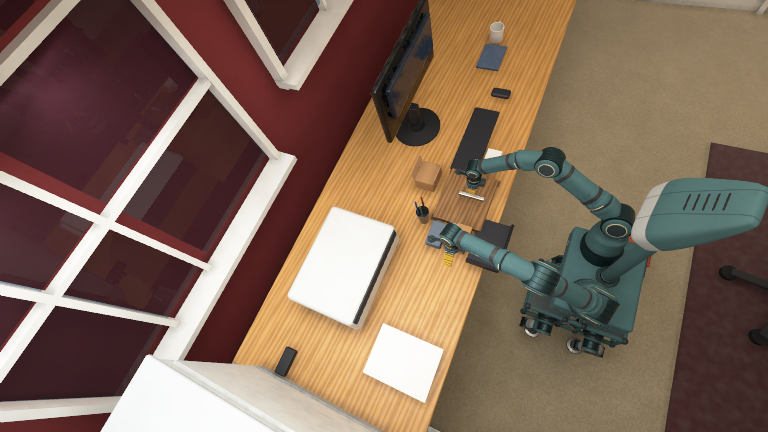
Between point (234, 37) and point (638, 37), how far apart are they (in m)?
3.225

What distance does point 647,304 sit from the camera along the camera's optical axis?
2299 mm

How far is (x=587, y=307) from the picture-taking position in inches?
49.02

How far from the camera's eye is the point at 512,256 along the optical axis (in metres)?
1.179

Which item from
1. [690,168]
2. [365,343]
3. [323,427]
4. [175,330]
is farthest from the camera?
[690,168]

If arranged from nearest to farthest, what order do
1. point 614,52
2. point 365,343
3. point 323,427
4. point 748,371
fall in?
point 323,427 < point 365,343 < point 748,371 < point 614,52

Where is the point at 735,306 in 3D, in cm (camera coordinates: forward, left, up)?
(219.0, -209.4, -53.9)

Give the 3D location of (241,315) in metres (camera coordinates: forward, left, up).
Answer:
(2.563, 0.993, -0.694)

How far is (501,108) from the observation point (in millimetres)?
2158

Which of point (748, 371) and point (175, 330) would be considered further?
point (748, 371)

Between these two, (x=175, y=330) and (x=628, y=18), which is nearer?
(x=175, y=330)

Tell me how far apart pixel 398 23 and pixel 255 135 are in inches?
82.77

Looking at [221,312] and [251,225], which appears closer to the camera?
[251,225]

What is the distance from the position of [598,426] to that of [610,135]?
79.17 inches

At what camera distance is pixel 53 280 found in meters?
1.364

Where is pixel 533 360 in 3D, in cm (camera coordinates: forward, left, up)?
(230.0, -93.6, -90.4)

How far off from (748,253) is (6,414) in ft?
12.364

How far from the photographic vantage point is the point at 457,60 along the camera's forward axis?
2.373 m

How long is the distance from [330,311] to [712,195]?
1.401 metres

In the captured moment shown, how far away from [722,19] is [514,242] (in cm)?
260.8

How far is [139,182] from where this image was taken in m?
1.504

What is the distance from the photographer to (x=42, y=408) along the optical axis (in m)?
1.412

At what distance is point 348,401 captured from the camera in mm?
1686
